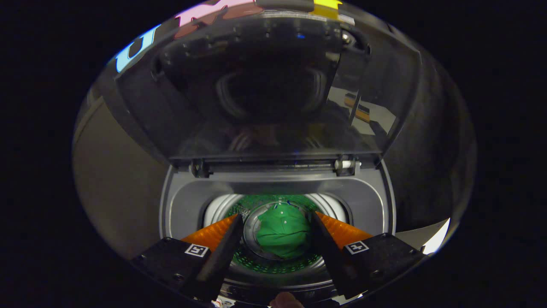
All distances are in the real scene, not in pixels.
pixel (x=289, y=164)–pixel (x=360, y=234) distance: 5.0 inches
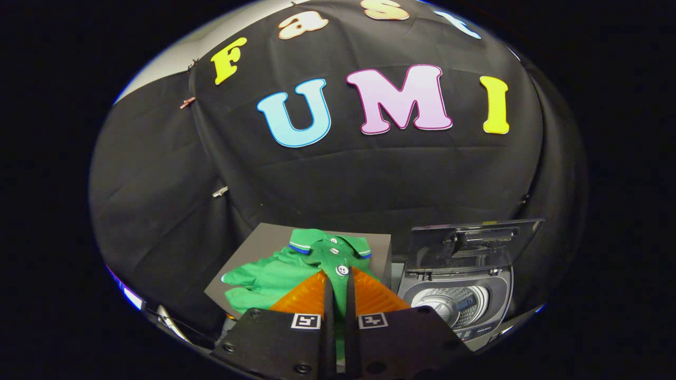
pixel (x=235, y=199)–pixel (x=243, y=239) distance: 14.1 inches
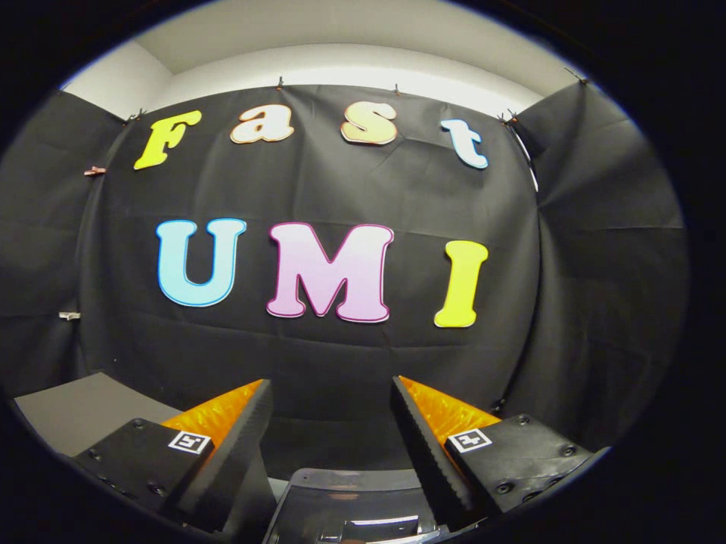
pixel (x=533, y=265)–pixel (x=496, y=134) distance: 28.0 inches
